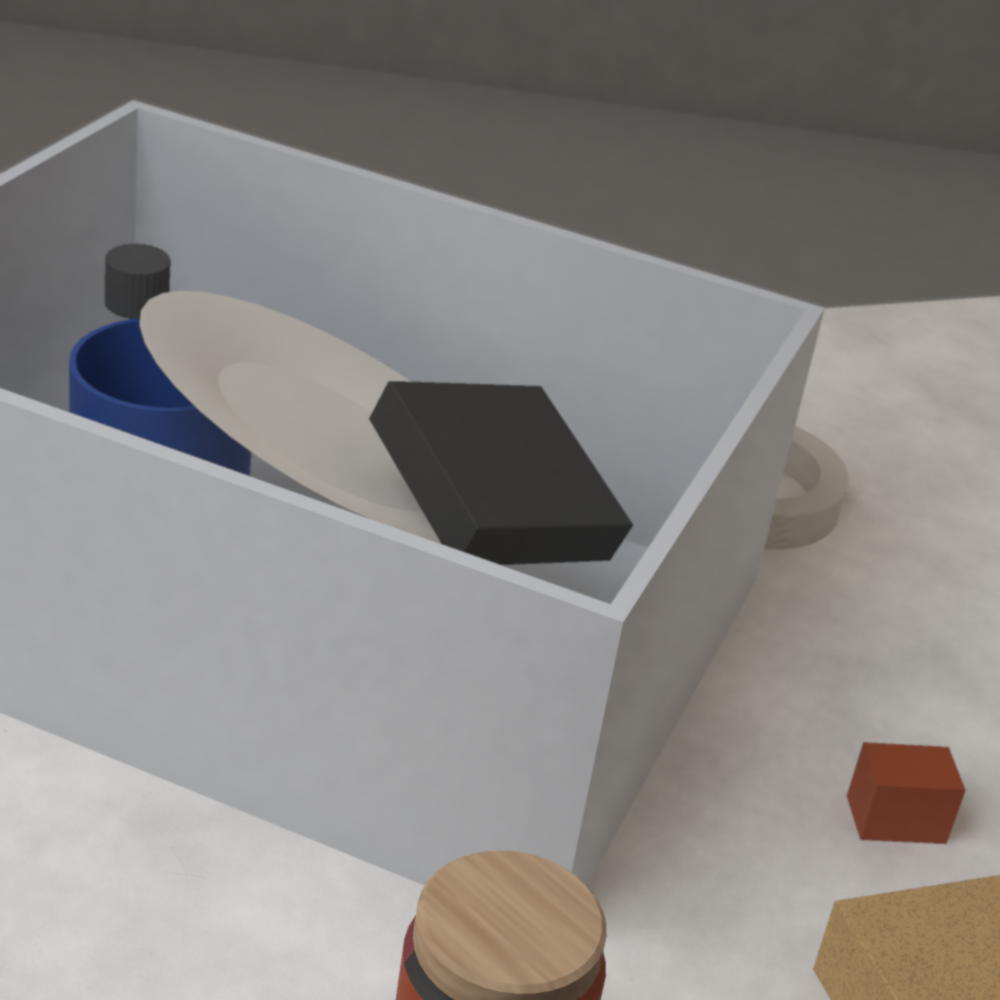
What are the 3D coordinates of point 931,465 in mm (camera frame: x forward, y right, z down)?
(1157, 266, -21)

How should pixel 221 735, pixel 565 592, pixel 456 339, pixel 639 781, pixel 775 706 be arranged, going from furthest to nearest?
pixel 456 339 > pixel 775 706 > pixel 639 781 > pixel 221 735 > pixel 565 592

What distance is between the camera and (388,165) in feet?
9.613

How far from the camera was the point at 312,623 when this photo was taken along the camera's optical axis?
2.497 feet

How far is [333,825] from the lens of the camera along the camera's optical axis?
2.668 feet

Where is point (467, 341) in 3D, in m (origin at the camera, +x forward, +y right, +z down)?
(1.020, -0.018, -0.086)

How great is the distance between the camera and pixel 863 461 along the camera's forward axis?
115.1cm

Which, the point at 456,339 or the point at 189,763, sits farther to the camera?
the point at 456,339

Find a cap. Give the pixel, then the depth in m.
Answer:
(135, 278), 0.940 m

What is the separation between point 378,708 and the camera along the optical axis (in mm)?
769

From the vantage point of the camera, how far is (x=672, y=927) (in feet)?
2.648

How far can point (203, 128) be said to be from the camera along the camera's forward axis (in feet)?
3.352

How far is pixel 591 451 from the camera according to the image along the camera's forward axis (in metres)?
1.023

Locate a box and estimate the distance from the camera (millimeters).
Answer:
[499,472], 834 millimeters

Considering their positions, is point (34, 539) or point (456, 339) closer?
point (34, 539)

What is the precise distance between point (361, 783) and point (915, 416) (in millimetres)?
553

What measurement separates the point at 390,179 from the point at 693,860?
394 millimetres

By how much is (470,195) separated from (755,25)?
65.9cm

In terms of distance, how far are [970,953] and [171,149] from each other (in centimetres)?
59.8
